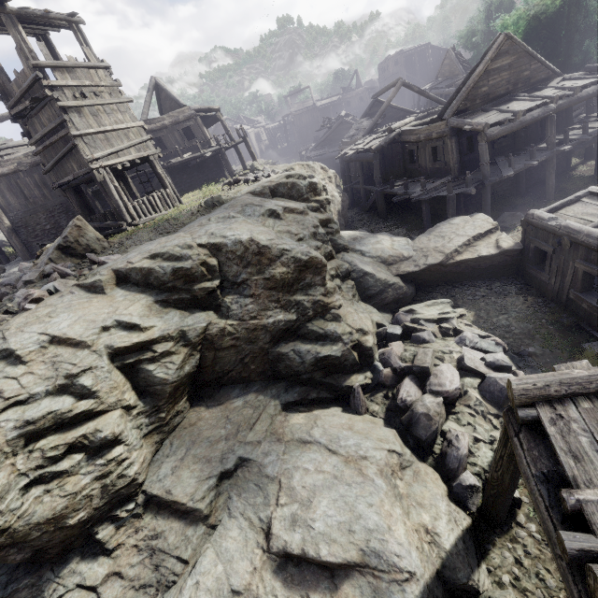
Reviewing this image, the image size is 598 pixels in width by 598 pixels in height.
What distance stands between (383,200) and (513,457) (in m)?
20.0

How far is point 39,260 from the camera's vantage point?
10.5 m

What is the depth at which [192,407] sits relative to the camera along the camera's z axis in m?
8.27

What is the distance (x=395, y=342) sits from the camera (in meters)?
10.3

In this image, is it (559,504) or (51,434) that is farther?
(51,434)

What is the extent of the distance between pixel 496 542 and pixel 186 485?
6.77 m

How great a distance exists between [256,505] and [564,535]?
5.72m

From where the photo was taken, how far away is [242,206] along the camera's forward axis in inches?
453

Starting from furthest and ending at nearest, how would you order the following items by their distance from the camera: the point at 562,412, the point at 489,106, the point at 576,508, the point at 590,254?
the point at 489,106 → the point at 590,254 → the point at 562,412 → the point at 576,508

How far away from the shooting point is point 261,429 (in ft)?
26.3

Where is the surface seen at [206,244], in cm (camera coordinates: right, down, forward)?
(-263, -156, 855)

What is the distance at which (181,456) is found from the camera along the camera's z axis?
7.22 m

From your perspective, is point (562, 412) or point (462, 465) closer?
point (562, 412)

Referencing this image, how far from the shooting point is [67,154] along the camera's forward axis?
13.1 metres

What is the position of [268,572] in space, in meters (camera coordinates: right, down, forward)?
(-0.59, 5.31, 5.81)

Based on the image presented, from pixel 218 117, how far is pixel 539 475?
28134 mm

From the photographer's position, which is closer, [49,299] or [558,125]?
[49,299]

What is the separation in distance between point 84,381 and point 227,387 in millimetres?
3754

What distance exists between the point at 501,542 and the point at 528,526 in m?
0.67

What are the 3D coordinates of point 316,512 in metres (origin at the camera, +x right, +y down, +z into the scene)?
(0.35, 4.36, 6.10)

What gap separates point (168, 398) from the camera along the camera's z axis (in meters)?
7.21

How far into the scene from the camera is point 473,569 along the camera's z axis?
5566mm

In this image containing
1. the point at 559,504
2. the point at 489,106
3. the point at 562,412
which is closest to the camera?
the point at 559,504
